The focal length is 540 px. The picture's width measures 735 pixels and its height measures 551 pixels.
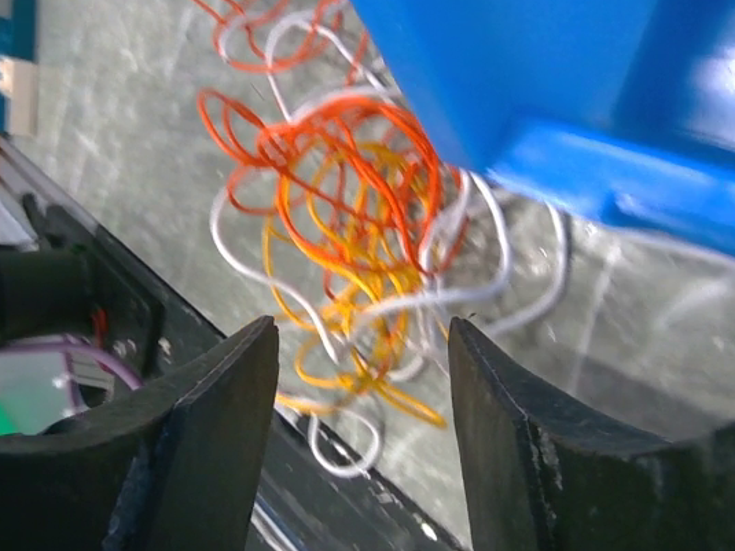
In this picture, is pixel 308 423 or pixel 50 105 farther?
pixel 50 105

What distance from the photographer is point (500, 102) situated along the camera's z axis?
106mm

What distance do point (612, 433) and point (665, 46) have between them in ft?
0.366

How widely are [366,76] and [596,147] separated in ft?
0.432

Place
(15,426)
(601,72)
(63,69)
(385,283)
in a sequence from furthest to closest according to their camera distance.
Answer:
(15,426) → (63,69) → (385,283) → (601,72)

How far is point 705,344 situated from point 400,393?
0.109 meters

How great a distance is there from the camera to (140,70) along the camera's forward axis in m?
0.341

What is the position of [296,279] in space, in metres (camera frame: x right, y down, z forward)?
(-0.033, 0.002, 0.251)

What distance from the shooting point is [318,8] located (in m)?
0.227

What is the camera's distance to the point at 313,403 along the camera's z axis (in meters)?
0.248

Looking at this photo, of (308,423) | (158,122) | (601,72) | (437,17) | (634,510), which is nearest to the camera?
(634,510)

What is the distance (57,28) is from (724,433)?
531 millimetres

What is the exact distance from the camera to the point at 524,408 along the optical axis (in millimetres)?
84

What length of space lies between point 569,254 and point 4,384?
25.69 inches

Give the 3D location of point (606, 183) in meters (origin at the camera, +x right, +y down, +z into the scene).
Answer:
(0.044, -0.017, 0.098)

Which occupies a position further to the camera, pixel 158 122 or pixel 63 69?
pixel 63 69

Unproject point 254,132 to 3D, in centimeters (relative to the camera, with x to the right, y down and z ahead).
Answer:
(-5.5, -7.0, 26.3)

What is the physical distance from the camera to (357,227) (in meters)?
0.197

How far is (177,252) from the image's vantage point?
32.5 centimetres

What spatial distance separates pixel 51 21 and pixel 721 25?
1.614 ft

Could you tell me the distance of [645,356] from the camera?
148 millimetres

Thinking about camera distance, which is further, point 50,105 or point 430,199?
point 50,105

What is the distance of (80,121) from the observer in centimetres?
41.6
